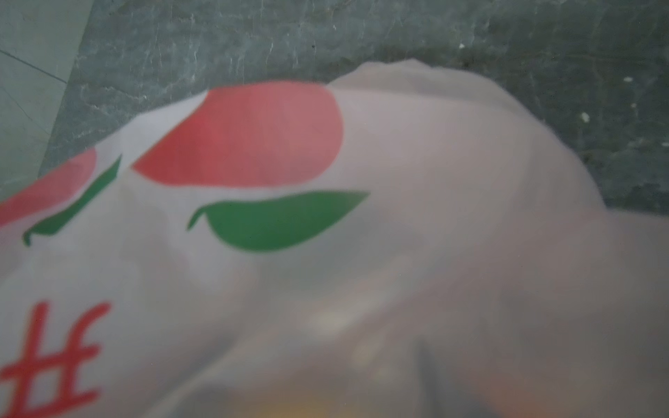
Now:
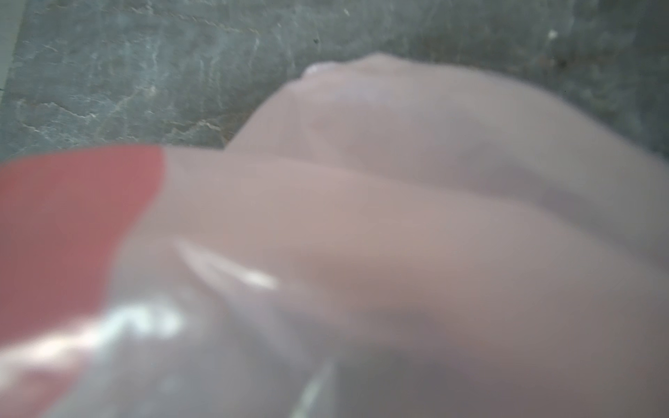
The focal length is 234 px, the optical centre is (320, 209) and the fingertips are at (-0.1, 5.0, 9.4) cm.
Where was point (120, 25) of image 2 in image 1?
[168, 30]
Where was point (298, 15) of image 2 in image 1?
[302, 28]
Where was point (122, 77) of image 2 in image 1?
[169, 69]
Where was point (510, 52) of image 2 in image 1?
[436, 56]
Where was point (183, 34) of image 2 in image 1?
[217, 38]
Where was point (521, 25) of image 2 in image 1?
[443, 40]
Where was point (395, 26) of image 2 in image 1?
[366, 38]
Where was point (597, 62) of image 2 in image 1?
[486, 64]
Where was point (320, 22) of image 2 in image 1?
[316, 33]
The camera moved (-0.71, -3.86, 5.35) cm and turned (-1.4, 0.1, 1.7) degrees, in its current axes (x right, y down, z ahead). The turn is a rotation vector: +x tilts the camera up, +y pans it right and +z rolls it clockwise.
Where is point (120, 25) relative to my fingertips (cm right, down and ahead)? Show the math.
Match in image 1: (168, 30)
Lens distortion: small
Without the rotation = (168, 30) rotated by (1.4, -0.1, -1.7) degrees = (159, 25)
Shift in x = 159 - 120 = 39 px
Pixels from centre = 159 - 320 = -161 px
Depth = (focal length * move right - pixels from centre * move ahead) / shift = (234 * (-0.71) - (-161) * 5.35) / 39 = (-166.14 - (-861.35)) / 39 = 695.21 / 39 = 17.8 cm
Right of the camera ≈ -15.2 cm
Down from the camera ≈ -13.2 cm
From the fingertips = (right, down, depth) - fingertips = (-15.2, -13.2, 17.8) - (-0.1, 5.0, 9.4) = (-15.1, -18.2, 8.4) cm
Would the fingertips close on that exact spot? no
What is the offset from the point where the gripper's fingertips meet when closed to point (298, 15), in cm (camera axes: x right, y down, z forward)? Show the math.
Match in image 1: (302, 28)
Lens distortion: small
Without the rotation = (302, 28) rotated by (1.4, -0.1, -1.7) degrees = (296, 19)
Shift in y = 19 - 15 = 4 px, too small to triangulate
Depth ≈ 13.1 cm
Right of the camera ≈ -1.2 cm
Down from the camera ≈ -10.2 cm
From the fingertips = (right, down, depth) - fingertips = (-1.2, -10.2, 13.1) - (-0.1, 5.0, 9.4) = (-1.1, -15.2, 3.7) cm
Would the fingertips close on that exact spot? no
